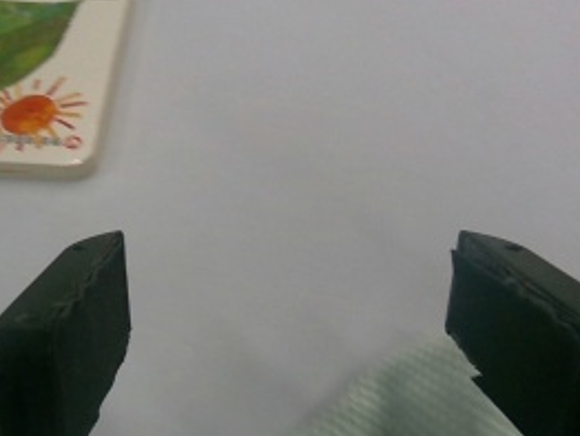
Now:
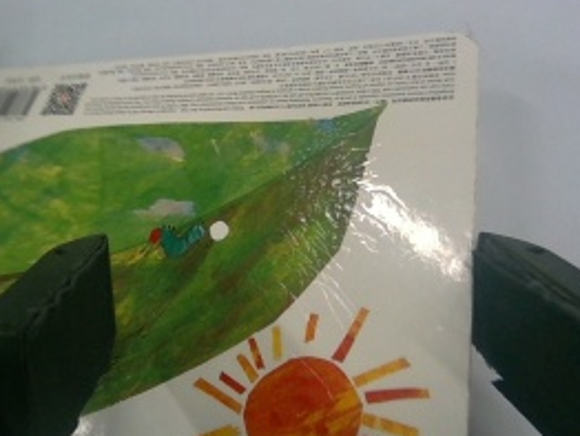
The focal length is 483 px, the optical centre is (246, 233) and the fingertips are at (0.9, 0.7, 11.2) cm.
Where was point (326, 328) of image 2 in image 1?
[43, 84]
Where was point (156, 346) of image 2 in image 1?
out of view
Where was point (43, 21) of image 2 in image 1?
out of view
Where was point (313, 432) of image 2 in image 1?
[34, 119]
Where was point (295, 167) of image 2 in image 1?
[33, 22]
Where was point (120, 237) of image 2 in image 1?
out of view
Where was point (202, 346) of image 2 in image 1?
out of view
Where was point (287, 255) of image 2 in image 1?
[26, 58]
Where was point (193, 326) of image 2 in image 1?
out of view
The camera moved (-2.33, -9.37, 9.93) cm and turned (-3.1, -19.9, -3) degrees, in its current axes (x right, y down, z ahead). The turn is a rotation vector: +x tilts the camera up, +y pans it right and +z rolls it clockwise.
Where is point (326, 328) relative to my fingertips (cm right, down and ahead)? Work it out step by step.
Same point in image 1: (43, 84)
Lens distortion: small
Corrected for the turn = (43, 84) rotated by (3.1, 19.9, 3) degrees = (228, 62)
Disparity in y = 62 - 328 = -266 px
Pixels from centre = 62 - 233 = -171 px
Depth = (focal length × move down - pixels from centre × move ahead) / disparity = (483 × (-9.37) - (-171) × 9.93) / (-266) = (-4525.71 - (-1698.03)) / (-266) = -2827.68 / (-266) = 10.6 cm
Right of the camera = (x - centre x) × depth / focal length = (326 - 246) × 10.6 / 483 = 1.8 cm
Down from the camera = (y - centre y) × depth / focal length = (328 - 233) × 10.6 / 483 = 2.1 cm
From the fingertips = (right, down, depth) - fingertips = (1.8, 2.1, 10.6) - (0.9, 0.7, 11.2) = (0.9, 1.4, -0.6) cm
Would the fingertips close on that exact spot? maybe
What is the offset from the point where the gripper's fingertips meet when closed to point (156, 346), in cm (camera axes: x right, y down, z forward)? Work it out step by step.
Same point in image 1: out of view, so can't triangulate
Estimated depth ≈ 11.9 cm
Right of the camera = (x - centre x) × depth / focal length = (156 - 246) × 11.9 / 483 = -2.2 cm
Down from the camera = (y - centre y) × depth / focal length = (346 - 233) × 11.9 / 483 = 2.8 cm
From the fingertips = (right, down, depth) - fingertips = (-2.2, 2.8, 11.9) - (0.9, 0.7, 11.2) = (-3.1, 2.1, 0.7) cm
Would the fingertips close on that exact spot? no
